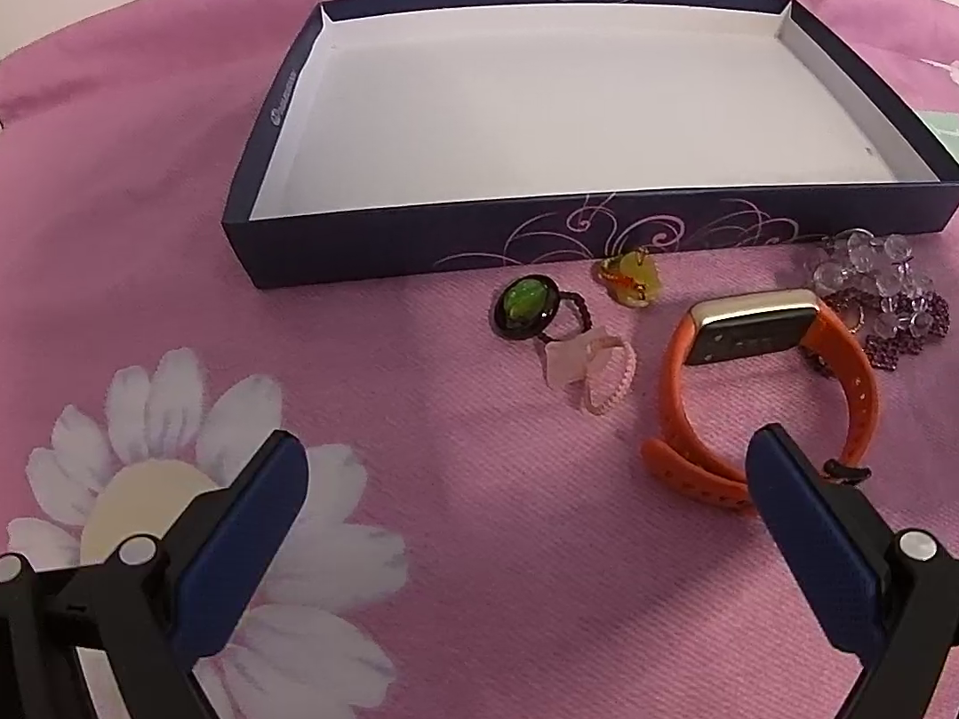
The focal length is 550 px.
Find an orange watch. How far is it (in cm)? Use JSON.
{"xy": [770, 320], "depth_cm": 14.6}
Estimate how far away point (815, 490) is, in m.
0.082
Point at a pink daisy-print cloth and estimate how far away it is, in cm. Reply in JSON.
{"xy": [493, 645], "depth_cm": 10.7}
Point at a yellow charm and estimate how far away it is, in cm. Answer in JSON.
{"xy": [632, 276], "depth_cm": 17.3}
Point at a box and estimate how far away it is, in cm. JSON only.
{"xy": [547, 120], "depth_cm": 23.8}
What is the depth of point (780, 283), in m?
0.182
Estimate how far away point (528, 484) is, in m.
0.135
